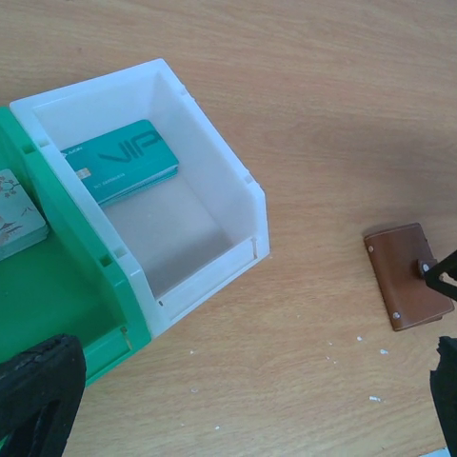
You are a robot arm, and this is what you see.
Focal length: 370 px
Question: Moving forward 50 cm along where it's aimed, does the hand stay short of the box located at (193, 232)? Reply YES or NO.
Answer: NO

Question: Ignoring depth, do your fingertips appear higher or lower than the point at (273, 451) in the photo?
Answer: higher

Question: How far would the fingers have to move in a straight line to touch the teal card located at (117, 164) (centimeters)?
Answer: 26.5 cm

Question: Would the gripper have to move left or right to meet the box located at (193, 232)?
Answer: left

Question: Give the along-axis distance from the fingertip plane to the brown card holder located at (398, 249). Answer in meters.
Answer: 0.286 m

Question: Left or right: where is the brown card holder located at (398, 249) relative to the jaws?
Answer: right

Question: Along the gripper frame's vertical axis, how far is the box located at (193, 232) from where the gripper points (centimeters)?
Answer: down: 8.2 cm

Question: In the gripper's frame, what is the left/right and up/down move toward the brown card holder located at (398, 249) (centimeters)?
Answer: right: 15.2 cm, then down: 12.9 cm

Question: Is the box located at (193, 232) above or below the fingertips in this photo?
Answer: above

